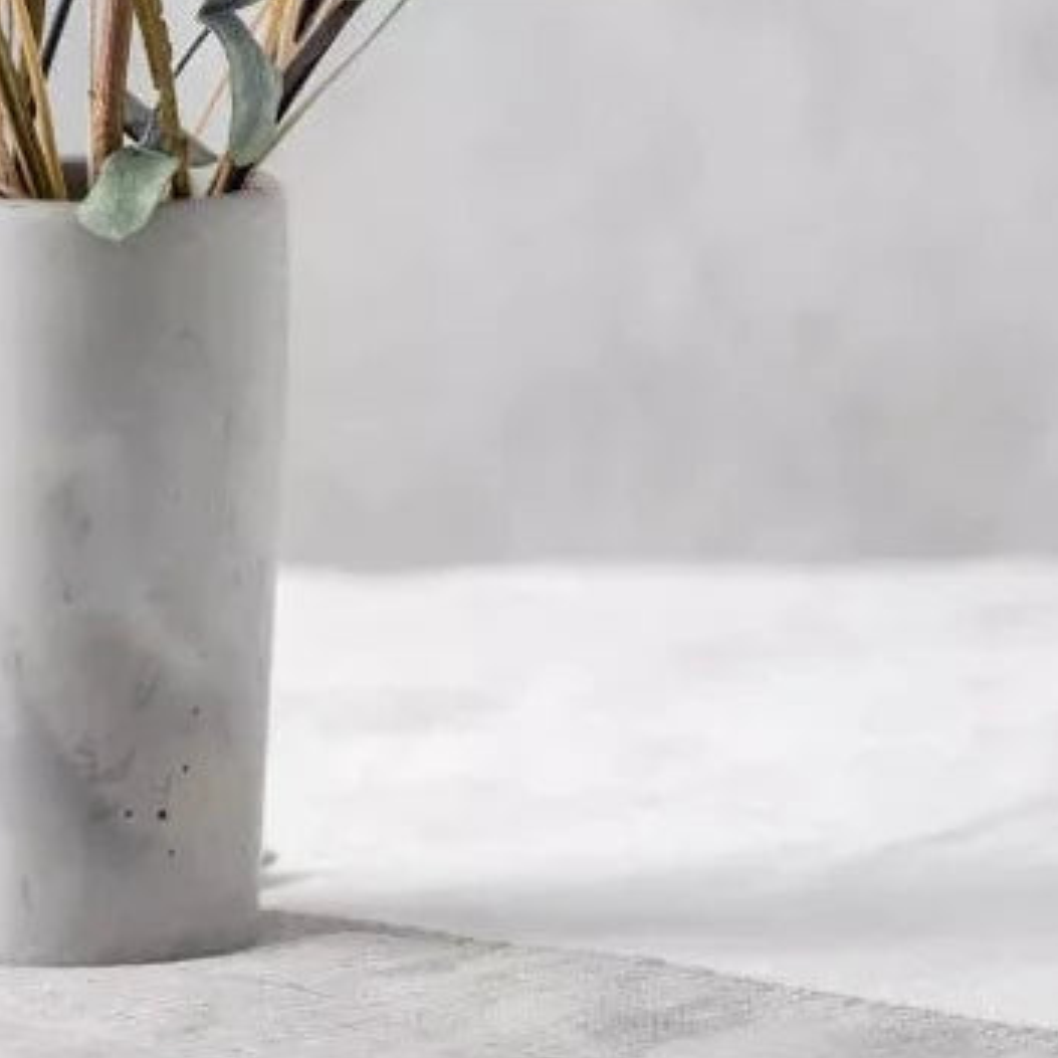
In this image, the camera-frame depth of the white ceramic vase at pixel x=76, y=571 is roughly 97.3 cm.
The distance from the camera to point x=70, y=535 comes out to 97.2 cm.
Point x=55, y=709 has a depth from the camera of 97.5 cm.
